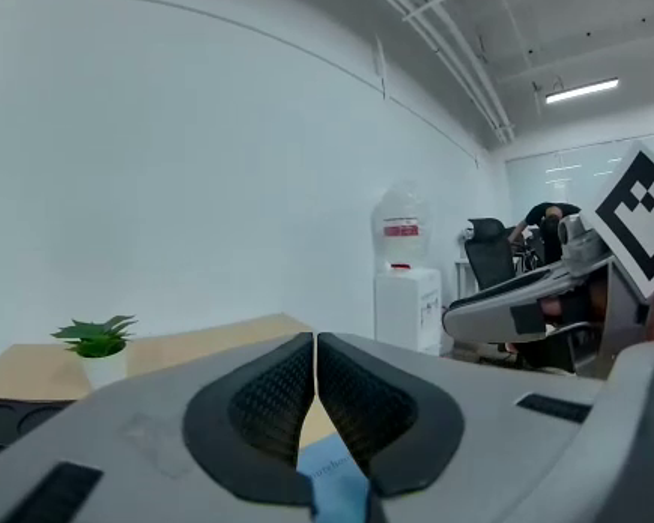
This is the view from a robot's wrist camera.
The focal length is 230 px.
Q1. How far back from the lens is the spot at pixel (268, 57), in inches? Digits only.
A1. 31.3

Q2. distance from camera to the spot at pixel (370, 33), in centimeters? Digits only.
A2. 130.7

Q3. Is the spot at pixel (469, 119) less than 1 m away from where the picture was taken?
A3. No

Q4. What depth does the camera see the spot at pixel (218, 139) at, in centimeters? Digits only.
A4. 71.1

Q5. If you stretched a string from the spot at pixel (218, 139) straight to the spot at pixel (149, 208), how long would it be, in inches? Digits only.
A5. 14.1

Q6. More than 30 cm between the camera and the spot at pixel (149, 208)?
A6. Yes

